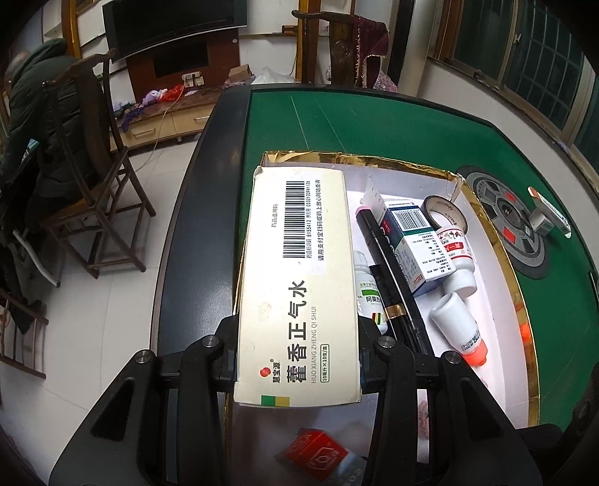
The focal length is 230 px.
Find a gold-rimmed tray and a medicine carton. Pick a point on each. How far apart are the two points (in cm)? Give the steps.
Gold-rimmed tray: at (486, 239), depth ≈ 17.5 cm
Medicine carton: at (299, 276), depth ≈ 8.8 cm
Difference across the image ≈ 19.1 cm
Depth difference = 17.5 - 8.8 = 8.7 cm
Straight-line distance = √(difference across the image² + depth difference²) = √(19.1² + 8.7²) = 21.0 cm
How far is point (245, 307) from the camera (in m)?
0.083
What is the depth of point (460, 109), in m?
1.180
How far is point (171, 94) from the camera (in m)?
1.438
